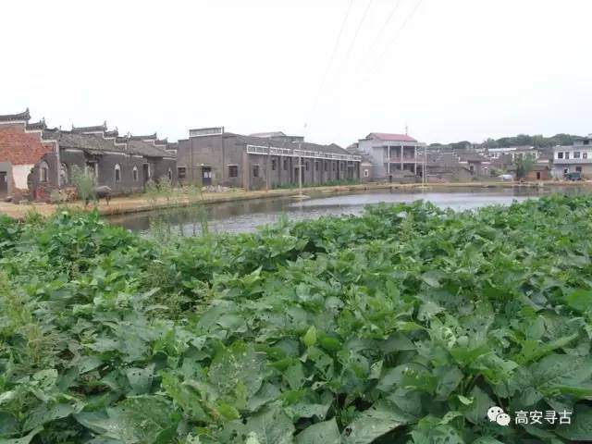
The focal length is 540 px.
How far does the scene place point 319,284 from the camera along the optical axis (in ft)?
9.59

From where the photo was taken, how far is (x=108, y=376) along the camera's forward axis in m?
2.26

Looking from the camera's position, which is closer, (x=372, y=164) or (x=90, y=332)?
(x=90, y=332)

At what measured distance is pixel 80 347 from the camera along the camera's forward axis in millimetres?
2648

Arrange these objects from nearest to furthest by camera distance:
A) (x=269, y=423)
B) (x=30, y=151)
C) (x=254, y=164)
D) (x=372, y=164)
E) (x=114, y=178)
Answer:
(x=269, y=423) → (x=30, y=151) → (x=114, y=178) → (x=254, y=164) → (x=372, y=164)

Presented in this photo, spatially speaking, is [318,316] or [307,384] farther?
[318,316]

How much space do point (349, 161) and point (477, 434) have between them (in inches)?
2628

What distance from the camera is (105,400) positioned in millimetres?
2098

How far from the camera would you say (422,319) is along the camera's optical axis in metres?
2.41

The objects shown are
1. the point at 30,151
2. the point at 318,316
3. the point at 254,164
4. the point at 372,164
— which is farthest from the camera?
the point at 372,164

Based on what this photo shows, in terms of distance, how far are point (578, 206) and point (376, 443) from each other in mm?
8860

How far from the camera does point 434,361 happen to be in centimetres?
182

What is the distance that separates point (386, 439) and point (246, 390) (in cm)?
53

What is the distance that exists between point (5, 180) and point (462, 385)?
3205 centimetres

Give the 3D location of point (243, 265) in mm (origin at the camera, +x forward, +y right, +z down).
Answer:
(4668, -454, 382)

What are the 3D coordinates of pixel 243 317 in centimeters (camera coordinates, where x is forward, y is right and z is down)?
(268, -26, 48)

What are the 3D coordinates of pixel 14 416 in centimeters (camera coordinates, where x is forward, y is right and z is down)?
(192, -101, 70)

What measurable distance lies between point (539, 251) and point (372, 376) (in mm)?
2878

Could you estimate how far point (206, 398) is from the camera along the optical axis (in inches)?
69.0

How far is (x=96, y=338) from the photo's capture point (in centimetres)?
257

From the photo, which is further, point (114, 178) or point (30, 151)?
point (114, 178)

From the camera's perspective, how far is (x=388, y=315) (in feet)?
7.25

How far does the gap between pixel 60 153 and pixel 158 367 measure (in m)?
31.1
